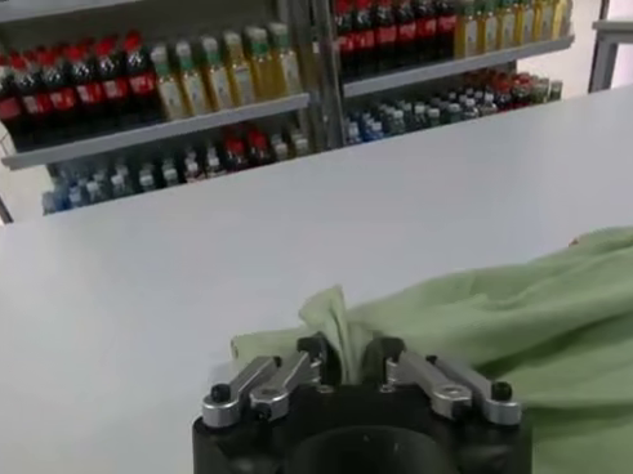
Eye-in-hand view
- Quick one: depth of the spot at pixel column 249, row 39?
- Roughly 123.4 centimeters.
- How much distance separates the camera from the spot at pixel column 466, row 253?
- Roughly 34.5 centimeters.
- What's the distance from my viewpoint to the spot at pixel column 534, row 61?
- Roughly 191.5 centimeters.
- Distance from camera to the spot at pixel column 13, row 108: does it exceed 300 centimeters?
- No.
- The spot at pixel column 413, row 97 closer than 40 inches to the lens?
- No.
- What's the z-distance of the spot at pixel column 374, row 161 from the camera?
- Roughly 53.4 centimeters.
